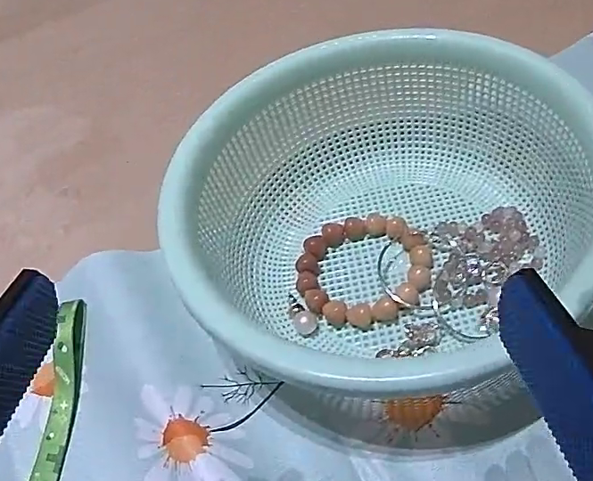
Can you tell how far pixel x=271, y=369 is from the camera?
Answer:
From the look of it, pixel x=271, y=369 is 183 millimeters from the camera.
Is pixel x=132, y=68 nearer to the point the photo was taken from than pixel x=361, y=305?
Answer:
no
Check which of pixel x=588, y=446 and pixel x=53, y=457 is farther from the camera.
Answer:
Given pixel x=588, y=446 and pixel x=53, y=457, the farther one from the lens is pixel x=53, y=457.
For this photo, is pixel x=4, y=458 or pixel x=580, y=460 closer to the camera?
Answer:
Out of pixel x=4, y=458 and pixel x=580, y=460, closest to the camera is pixel x=580, y=460.
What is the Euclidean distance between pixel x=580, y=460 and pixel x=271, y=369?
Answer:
The actual distance between pixel x=580, y=460 and pixel x=271, y=369 is close to 118 millimeters.
